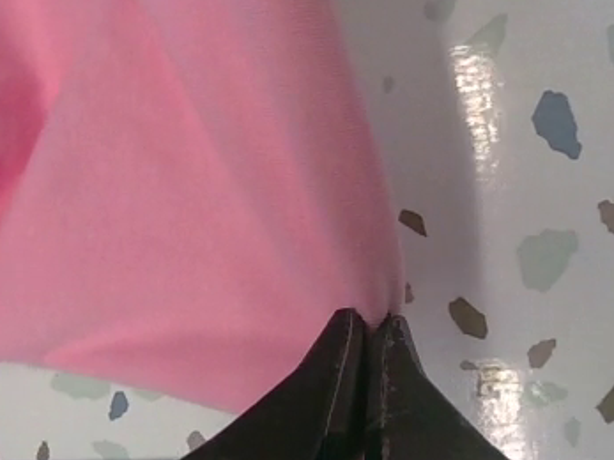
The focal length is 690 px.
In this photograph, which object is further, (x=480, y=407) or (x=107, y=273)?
(x=107, y=273)

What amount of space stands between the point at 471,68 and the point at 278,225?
0.226 feet

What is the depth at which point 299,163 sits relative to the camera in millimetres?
176

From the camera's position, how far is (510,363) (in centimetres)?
19.4

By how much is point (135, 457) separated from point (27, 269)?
73 mm

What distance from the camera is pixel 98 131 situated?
0.706 ft

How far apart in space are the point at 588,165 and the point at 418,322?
67 millimetres

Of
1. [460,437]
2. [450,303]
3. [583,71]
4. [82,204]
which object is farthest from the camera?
[82,204]

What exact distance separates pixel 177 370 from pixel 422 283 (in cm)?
7.9

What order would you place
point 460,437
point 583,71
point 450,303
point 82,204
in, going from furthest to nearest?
1. point 82,204
2. point 450,303
3. point 583,71
4. point 460,437

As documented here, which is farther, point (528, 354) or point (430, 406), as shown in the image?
point (528, 354)

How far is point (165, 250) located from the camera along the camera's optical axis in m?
0.21

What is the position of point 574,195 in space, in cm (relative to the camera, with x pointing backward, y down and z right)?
(-18.1, -0.9, 7.3)

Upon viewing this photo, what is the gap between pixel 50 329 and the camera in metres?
0.24

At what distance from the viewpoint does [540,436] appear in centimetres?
19.4

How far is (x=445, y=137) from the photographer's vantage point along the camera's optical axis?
0.632 feet

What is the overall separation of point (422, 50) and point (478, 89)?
2.0 centimetres

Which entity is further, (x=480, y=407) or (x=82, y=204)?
(x=82, y=204)

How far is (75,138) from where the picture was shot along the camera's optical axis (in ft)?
0.72

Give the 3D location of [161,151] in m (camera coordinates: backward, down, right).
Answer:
(-0.207, -0.023, -0.041)

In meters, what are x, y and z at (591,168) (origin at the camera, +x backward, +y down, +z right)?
(-0.179, -0.017, 0.077)

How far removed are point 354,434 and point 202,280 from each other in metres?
0.12

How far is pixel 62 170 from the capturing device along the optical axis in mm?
223
